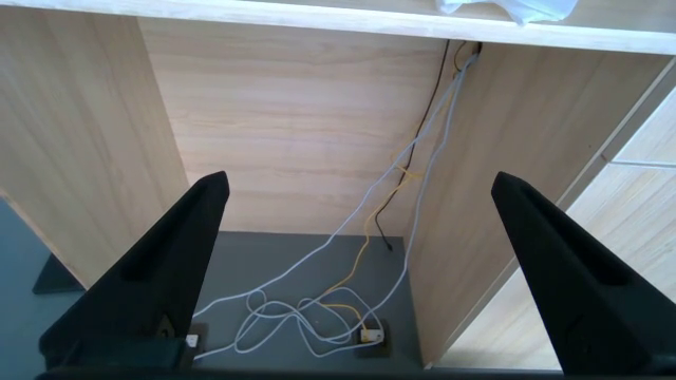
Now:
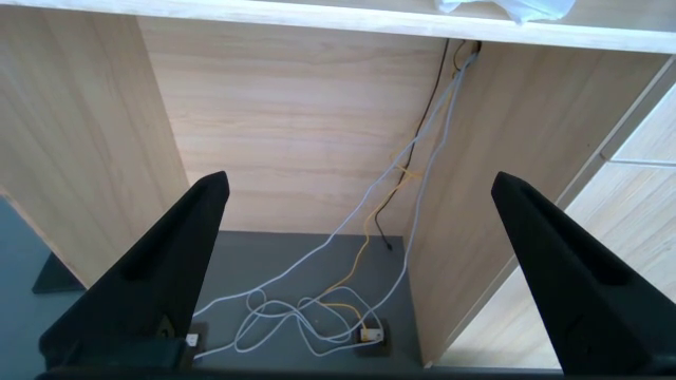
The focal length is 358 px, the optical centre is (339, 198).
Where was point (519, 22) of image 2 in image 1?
[520, 23]
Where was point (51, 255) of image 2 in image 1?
[50, 256]
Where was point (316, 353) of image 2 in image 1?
[316, 353]
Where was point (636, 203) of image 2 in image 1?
[637, 204]
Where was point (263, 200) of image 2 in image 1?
[263, 200]
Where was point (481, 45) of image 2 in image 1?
[481, 46]
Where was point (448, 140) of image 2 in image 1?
[448, 141]
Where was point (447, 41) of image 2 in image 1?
[447, 42]
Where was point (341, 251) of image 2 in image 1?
[341, 252]
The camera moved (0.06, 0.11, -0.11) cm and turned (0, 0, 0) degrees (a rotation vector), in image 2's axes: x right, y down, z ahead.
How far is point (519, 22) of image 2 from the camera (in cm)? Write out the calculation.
Same point in image 1: (520, 23)
Lens distortion: small
Without the rotation = (520, 23) rotated by (0, 0, 0) degrees = (520, 23)
Disparity in x = 520 - 519 = 1 px, too small to triangulate
Depth ≈ 28.8 cm
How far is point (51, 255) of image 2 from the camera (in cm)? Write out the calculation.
Same point in image 1: (50, 256)
Lens distortion: small
Without the rotation = (50, 256) rotated by (0, 0, 0) degrees = (50, 256)
Disparity in x = 50 - 51 = -1 px, too small to triangulate
Depth ≈ 111.0 cm
